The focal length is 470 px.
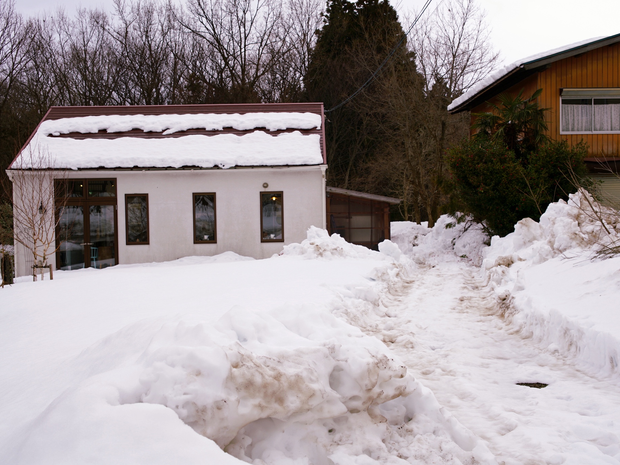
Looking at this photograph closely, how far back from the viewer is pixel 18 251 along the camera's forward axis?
15.1 m

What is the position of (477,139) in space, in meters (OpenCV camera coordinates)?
(5.55, -3.08, 15.19)

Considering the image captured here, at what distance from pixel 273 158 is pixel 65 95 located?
22.6 m

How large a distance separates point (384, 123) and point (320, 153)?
15.8m

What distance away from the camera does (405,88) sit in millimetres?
22978

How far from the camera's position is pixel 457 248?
16937mm

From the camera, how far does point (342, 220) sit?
17546mm

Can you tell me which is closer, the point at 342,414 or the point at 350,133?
the point at 342,414

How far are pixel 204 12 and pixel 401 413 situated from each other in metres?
33.6

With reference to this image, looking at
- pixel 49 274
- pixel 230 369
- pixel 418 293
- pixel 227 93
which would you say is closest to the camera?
pixel 230 369

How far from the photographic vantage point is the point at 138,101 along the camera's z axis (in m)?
31.9

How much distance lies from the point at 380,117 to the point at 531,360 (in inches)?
1039

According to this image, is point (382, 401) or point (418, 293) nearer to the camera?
point (382, 401)

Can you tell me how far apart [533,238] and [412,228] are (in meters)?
10.9

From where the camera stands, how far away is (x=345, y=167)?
32.0 meters

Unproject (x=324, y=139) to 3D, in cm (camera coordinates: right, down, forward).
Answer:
(51, -321, 1610)

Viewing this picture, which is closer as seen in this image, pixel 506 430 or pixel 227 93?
pixel 506 430

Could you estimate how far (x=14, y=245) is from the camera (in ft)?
48.3

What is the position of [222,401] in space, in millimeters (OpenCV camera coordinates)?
(-520, 1010, 2796)

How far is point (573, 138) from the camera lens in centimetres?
1527

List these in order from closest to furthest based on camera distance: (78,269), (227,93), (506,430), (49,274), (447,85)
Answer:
(506,430)
(49,274)
(78,269)
(447,85)
(227,93)

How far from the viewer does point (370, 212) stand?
697 inches

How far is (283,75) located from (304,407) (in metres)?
30.7
